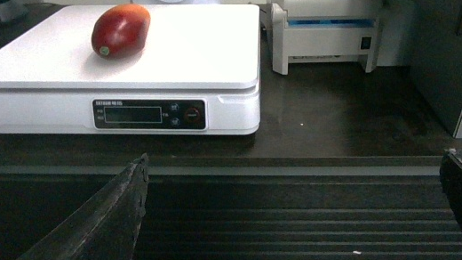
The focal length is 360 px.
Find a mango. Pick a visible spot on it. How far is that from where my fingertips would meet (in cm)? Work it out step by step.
Where the fingertips would meet: at (288, 168), depth: about 10.1 cm
Mango: at (119, 29), depth: about 41.7 cm
Forward = object depth - fingertip depth = 41.7 - 10.1 = 31.6 cm
Right of the fingertips: about -16.9 cm
Down from the fingertips: about -8.9 cm
Straight-line distance = sqrt(forward^2 + right^2 + down^2) = sqrt(31.6^2 + (-16.9)^2 + (-8.9)^2) = 36.9 cm
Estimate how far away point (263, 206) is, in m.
0.456
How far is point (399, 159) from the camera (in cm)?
42.2
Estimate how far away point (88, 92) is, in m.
0.409
